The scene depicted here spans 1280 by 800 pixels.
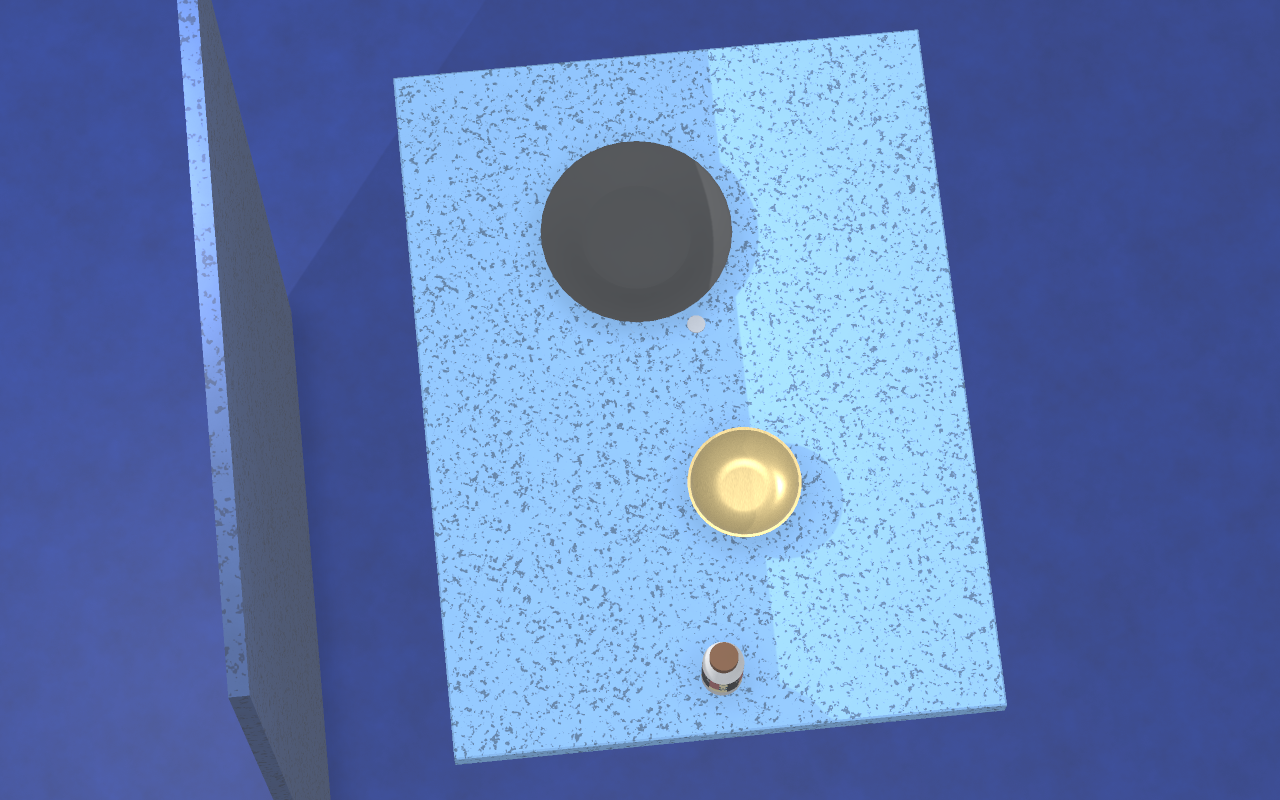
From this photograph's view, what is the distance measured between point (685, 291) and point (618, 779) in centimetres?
91.0

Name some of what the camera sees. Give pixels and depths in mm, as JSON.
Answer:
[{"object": "plate", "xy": [636, 231], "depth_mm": 4240}, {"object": "bowl", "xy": [744, 482], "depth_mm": 4160}]

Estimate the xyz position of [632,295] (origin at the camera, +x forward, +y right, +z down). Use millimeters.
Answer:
(4215, -8, -113)

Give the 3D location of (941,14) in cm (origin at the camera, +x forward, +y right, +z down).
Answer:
(519.4, 40.0, -51.2)

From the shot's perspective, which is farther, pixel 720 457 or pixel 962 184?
pixel 962 184

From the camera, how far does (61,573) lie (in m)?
4.968

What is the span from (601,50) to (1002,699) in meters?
1.397

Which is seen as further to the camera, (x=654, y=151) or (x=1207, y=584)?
(x=1207, y=584)

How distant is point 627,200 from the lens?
13.944 ft

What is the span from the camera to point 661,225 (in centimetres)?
424.2

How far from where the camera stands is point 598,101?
14.066ft

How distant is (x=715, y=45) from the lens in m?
5.180

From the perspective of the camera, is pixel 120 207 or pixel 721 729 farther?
pixel 120 207

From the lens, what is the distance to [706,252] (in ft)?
13.861

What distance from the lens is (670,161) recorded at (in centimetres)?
424.8

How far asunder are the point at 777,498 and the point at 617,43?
1191mm

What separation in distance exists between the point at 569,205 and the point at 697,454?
31.8 centimetres

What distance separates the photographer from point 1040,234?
5.107 m
